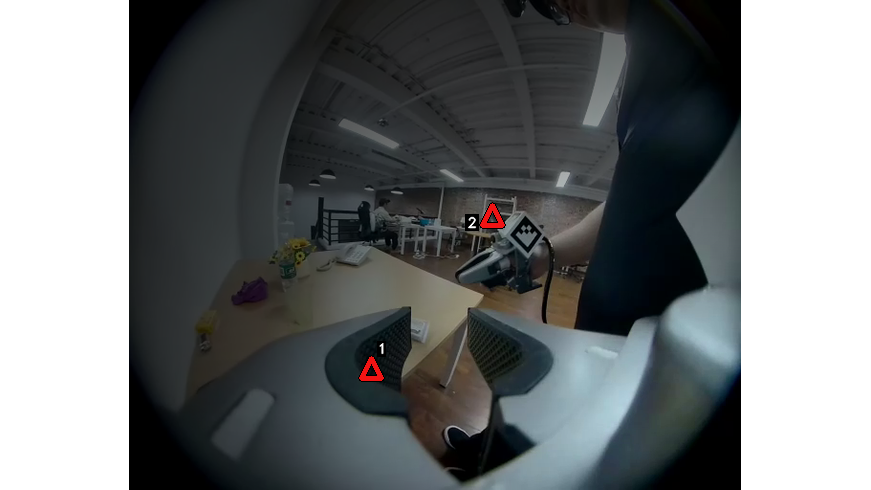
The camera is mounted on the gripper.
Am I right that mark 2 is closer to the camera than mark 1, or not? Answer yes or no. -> No
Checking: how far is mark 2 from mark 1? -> Around 5.26 m
